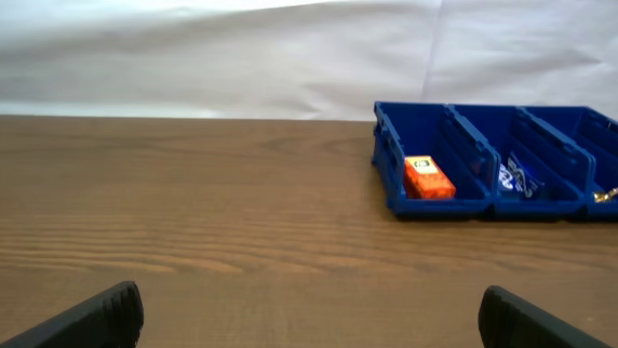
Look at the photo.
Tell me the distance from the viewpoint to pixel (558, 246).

36.0 cm

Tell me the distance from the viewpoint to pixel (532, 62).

55.7 cm

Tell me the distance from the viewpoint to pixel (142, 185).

42.4 cm

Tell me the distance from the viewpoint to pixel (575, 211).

37.5 cm

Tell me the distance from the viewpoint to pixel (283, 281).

30.7 cm

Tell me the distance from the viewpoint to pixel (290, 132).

56.7 cm

